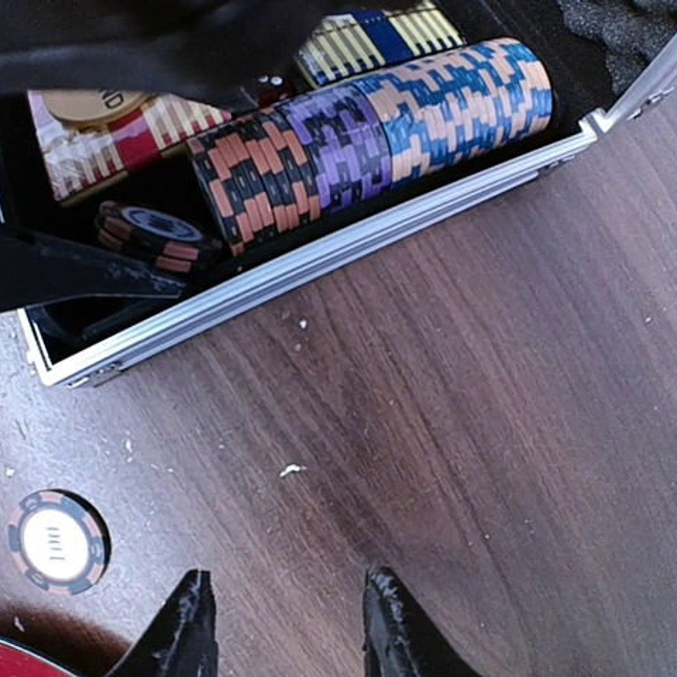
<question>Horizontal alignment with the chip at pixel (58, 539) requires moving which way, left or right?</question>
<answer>left</answer>
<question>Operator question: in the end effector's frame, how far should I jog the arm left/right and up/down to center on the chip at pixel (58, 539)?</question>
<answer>left by 8.2 centimeters / down by 3.9 centimeters</answer>
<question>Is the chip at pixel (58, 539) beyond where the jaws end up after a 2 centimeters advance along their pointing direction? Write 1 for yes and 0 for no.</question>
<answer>1</answer>
